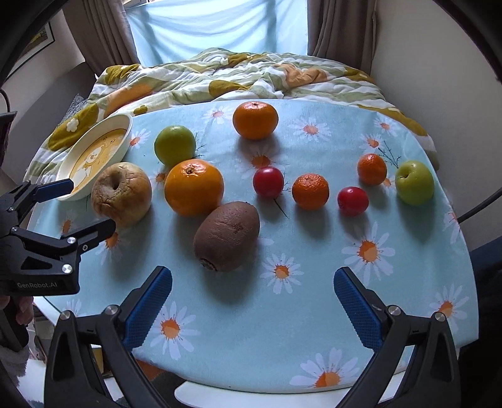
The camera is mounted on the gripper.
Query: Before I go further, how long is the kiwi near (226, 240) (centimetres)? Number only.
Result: 6.5
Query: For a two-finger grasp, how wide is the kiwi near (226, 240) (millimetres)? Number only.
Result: 45
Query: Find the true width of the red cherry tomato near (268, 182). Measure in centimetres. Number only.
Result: 3.0
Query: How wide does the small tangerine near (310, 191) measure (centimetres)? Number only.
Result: 3.6
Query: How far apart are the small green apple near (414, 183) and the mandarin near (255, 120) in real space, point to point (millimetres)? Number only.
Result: 197
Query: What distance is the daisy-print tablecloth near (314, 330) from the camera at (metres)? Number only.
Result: 0.135
